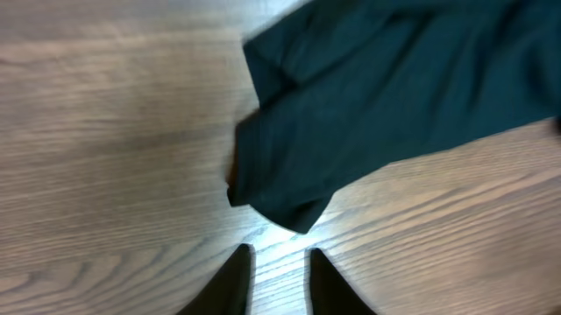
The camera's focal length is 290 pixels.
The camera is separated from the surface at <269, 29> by 18.7 centimeters.
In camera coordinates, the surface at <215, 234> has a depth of 23.3 centimeters.
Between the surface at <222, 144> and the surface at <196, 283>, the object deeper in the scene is the surface at <196, 283>.
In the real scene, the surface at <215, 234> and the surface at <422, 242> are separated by 19.3 centimeters, point to point.
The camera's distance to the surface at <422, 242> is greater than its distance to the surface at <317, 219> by 4.5 centimeters.
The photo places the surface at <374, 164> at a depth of 21.9 centimeters.
